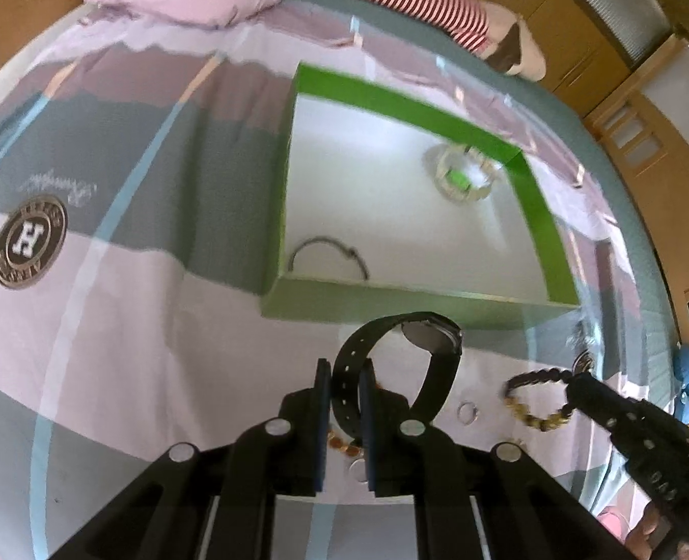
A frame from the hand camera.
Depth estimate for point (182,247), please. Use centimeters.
about 19.1 centimeters
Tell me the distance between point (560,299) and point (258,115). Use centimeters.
about 34.9 centimeters
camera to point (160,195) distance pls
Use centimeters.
about 20.0 centimeters
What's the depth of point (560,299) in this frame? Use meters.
about 0.255 meters
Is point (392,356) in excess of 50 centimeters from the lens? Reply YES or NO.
NO
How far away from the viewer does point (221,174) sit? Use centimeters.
about 23.2 centimeters
